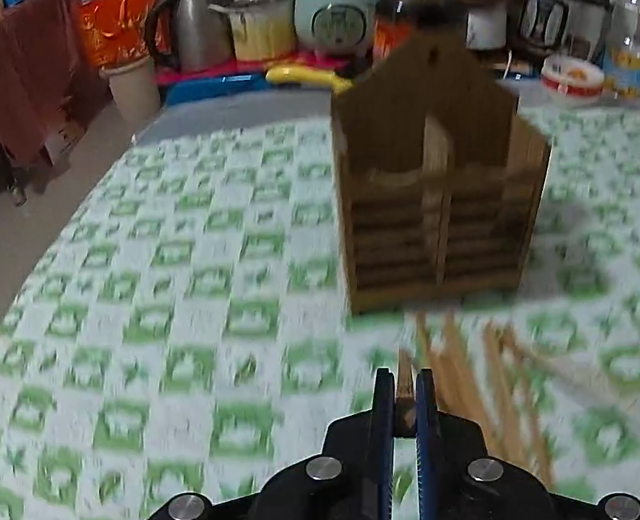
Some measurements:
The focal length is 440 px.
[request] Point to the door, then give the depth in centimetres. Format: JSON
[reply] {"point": null, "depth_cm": null}
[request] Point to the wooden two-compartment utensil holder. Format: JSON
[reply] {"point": [439, 207]}
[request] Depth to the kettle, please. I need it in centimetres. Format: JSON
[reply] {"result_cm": 89.3}
